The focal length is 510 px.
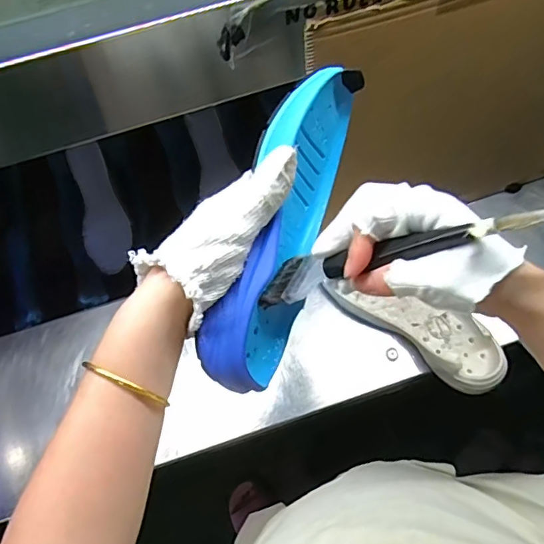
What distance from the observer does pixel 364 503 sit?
0.29 m

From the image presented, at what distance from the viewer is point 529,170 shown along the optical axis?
2.482 feet

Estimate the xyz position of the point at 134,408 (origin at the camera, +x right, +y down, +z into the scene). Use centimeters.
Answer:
(-8.3, 8.2, 30.7)

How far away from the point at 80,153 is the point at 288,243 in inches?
21.38

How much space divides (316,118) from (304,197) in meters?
0.06

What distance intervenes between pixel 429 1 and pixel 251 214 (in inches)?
9.58

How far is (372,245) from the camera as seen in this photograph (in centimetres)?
31.3

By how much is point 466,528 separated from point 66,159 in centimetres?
75.0

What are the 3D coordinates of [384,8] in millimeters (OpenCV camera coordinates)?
(89, -208, 403)

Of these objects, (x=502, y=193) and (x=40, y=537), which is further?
(x=502, y=193)

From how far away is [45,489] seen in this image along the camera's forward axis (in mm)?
286

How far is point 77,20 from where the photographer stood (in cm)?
36.1

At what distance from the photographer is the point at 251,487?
1259mm

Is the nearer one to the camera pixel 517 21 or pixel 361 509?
pixel 361 509

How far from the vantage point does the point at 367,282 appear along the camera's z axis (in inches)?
12.67

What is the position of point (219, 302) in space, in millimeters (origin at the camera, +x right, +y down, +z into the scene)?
(-34, 20, 332)

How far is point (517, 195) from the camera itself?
78.0 cm

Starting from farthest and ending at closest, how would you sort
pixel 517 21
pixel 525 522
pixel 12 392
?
pixel 12 392 > pixel 517 21 > pixel 525 522

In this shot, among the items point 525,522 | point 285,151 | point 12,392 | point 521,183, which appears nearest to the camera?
point 525,522

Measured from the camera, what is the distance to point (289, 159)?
0.32 m

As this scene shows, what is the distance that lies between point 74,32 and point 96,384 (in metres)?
0.24

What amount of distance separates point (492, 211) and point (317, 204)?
48.1 centimetres

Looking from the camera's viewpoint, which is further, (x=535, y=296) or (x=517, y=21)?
(x=517, y=21)
